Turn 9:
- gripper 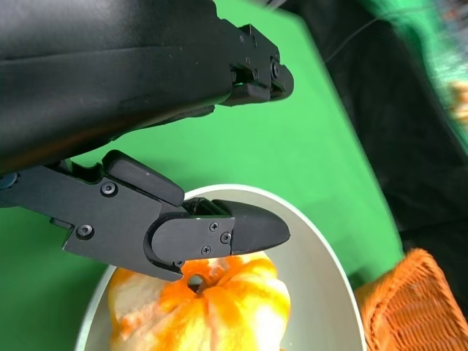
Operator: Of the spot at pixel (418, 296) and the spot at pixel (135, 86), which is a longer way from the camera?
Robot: It's the spot at pixel (418, 296).
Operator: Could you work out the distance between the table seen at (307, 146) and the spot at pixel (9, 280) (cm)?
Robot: Roughly 36.9 centimetres.
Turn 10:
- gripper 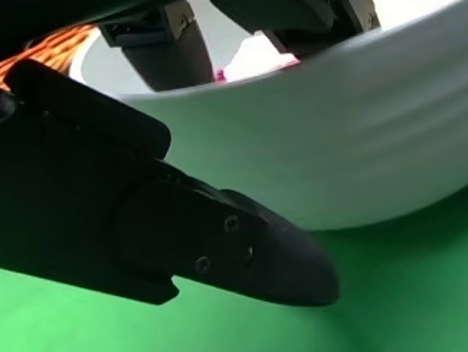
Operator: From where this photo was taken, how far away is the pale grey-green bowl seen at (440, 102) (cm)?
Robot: 14.5 centimetres, roughly.
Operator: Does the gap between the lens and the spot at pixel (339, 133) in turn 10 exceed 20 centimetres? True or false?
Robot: false
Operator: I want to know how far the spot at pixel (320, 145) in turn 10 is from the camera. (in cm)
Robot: I'd estimate 15.2 centimetres.
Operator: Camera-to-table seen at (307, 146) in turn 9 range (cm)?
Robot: About 42.9 centimetres.
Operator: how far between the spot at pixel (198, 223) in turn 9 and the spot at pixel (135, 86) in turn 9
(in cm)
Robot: I'd say 6.2 centimetres.
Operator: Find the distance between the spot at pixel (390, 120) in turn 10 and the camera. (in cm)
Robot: Approximately 14.6 centimetres.
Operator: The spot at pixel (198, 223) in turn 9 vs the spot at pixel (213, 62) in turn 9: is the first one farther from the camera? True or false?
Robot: true
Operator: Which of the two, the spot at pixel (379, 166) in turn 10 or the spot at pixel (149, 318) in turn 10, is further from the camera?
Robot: The spot at pixel (149, 318) in turn 10 is more distant.
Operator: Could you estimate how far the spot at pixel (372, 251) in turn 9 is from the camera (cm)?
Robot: Roughly 42.6 centimetres.
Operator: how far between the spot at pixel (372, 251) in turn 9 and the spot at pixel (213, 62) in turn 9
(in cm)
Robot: Just about 41.8 centimetres.
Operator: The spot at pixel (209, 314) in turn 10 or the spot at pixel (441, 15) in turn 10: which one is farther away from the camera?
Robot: The spot at pixel (209, 314) in turn 10 is the more distant one.
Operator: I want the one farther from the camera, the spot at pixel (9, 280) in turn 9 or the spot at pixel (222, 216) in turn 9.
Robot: Looks like the spot at pixel (9, 280) in turn 9.
